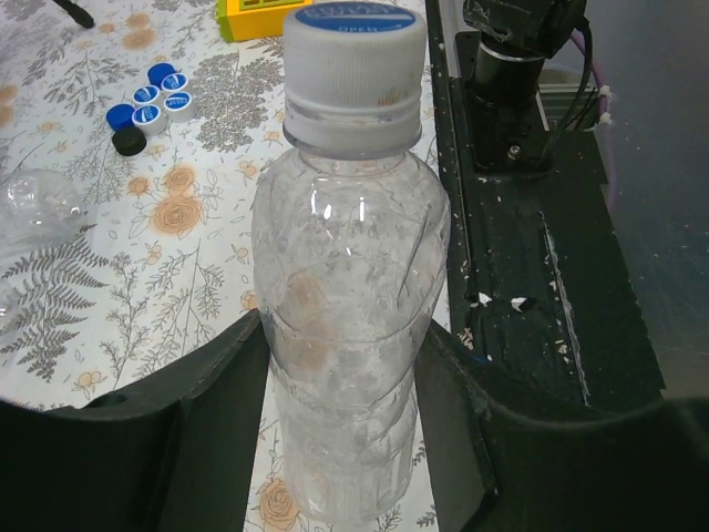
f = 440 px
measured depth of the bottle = 10.5 centimeters.
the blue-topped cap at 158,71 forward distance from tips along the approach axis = 38.4 centimeters.
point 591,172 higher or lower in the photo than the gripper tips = Higher.
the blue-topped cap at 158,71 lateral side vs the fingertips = Left.
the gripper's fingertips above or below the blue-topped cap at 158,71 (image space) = Below.
